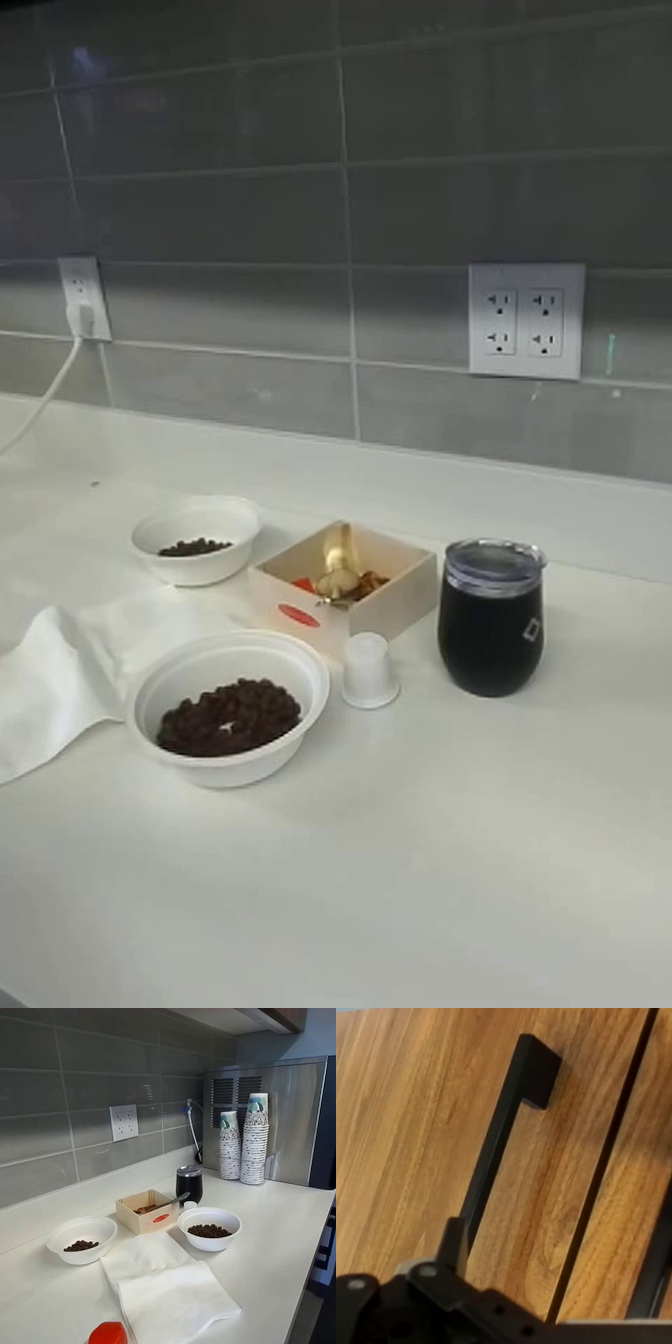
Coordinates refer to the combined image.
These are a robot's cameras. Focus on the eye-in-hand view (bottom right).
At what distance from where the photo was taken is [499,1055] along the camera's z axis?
28.2 centimetres

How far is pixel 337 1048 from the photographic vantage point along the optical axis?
0.450m

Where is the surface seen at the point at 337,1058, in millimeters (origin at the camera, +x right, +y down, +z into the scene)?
(-186, -131, 445)

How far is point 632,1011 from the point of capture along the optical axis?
225mm

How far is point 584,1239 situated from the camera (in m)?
0.209

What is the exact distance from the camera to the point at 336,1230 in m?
0.362

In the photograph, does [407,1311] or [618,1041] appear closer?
[407,1311]

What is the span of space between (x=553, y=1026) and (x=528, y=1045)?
46 mm

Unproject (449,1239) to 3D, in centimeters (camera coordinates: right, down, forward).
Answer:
(-1.9, 2.2, 13.6)

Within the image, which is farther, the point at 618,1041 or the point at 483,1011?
the point at 483,1011

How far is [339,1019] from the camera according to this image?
18.30 inches

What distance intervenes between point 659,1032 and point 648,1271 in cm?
12.9

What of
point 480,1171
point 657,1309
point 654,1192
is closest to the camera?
point 657,1309

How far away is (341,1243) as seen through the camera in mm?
350

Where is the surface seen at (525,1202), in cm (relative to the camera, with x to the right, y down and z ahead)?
(1.3, 1.6, 23.8)

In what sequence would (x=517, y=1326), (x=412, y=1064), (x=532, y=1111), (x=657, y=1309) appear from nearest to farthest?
(x=517, y=1326) < (x=657, y=1309) < (x=532, y=1111) < (x=412, y=1064)

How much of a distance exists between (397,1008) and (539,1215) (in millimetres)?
270

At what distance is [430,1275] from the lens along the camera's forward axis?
0.111 meters

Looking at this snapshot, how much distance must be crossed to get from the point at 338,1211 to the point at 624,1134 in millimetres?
273

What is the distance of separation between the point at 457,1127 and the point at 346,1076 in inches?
7.80

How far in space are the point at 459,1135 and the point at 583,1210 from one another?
11.6 centimetres

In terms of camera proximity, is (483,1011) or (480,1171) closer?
(480,1171)

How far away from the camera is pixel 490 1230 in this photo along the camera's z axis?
0.816 ft
